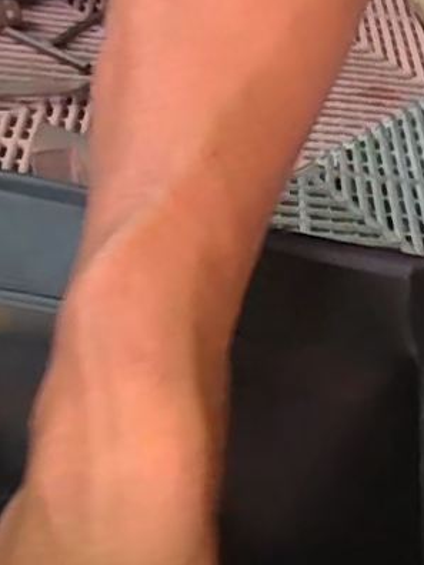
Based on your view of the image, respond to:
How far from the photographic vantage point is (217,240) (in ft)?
0.662

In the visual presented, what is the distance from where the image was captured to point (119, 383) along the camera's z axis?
0.177 m

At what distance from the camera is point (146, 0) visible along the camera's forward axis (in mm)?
211

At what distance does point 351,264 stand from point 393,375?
40 millimetres

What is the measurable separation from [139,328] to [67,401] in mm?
21

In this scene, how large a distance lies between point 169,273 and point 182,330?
0.013 metres

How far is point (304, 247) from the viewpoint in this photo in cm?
29.1

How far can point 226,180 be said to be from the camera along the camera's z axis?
20.3 cm

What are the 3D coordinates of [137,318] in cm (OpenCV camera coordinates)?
(-1.6, 0.8, 18.4)

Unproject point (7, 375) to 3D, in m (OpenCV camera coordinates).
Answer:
(-0.068, 0.031, 0.290)

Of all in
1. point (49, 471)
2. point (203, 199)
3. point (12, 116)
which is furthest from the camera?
point (12, 116)

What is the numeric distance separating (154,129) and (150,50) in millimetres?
23

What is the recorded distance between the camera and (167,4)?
20.9cm

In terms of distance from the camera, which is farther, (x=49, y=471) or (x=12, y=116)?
(x=12, y=116)

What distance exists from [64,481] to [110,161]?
0.076m

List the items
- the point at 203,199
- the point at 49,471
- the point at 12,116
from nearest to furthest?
the point at 49,471, the point at 203,199, the point at 12,116

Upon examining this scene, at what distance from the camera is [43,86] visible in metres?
0.729

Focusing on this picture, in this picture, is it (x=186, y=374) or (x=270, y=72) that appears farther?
(x=270, y=72)

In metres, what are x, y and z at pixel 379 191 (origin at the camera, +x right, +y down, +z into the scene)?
(0.137, -0.074, 0.677)

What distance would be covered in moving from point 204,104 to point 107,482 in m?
0.090

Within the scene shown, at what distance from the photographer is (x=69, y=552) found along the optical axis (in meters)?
0.169

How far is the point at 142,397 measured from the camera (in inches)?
6.96
